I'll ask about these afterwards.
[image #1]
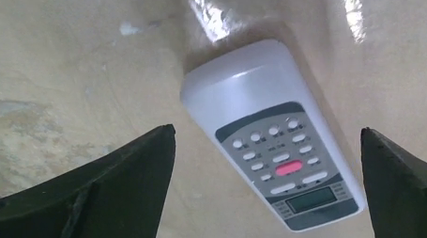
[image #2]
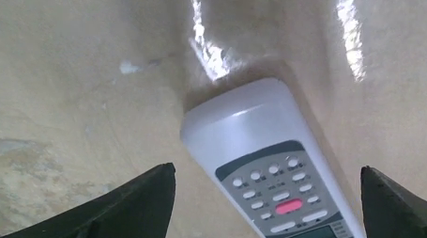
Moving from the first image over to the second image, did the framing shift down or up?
up
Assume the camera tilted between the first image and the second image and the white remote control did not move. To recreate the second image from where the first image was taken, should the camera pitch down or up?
up
